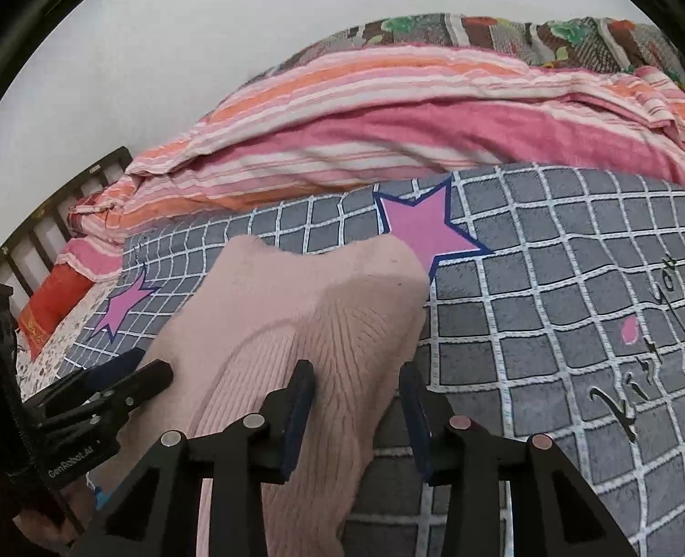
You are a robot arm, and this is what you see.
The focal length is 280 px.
Note to self: check how much farther point 241,88 is from the camera than point 244,328. Measure in metres.
0.200 metres
How far into the scene is point 377,171, counting from the camera, in metres?
0.297 metres
Which object has the greater depth, point 128,360 or point 394,101?
point 394,101
Please tell me whether point 303,68 or point 459,173 is farther from the camera.
point 303,68
Straight-line distance, point 241,88 to point 459,173, in metres?
0.384 metres
Give an estimate of the distance between point 303,68 and point 244,328. Measure in metres.
0.363 metres
